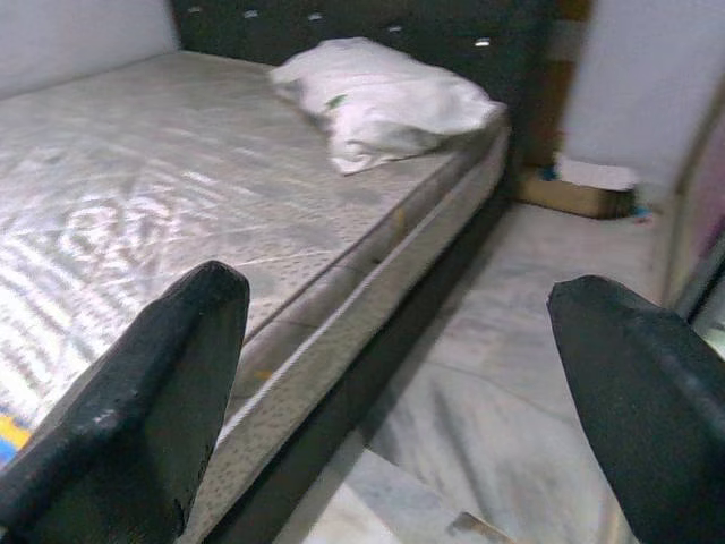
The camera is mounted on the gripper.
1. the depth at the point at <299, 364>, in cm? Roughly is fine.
65
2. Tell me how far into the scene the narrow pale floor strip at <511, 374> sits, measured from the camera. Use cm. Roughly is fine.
100
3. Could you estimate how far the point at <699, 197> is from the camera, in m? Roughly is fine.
1.06
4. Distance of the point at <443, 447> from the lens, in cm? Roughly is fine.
89
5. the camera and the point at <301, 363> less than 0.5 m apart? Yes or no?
no
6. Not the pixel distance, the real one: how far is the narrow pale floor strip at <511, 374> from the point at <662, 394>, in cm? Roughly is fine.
100
